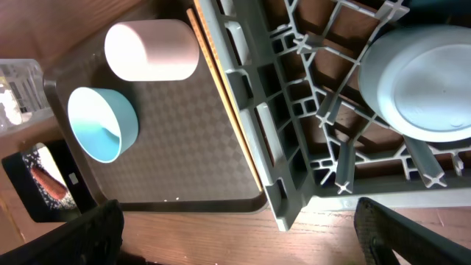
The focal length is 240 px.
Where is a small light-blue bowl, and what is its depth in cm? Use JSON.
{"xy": [100, 110], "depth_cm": 39.9}
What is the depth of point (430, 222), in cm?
24.0
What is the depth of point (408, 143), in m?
0.193
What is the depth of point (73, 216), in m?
0.565
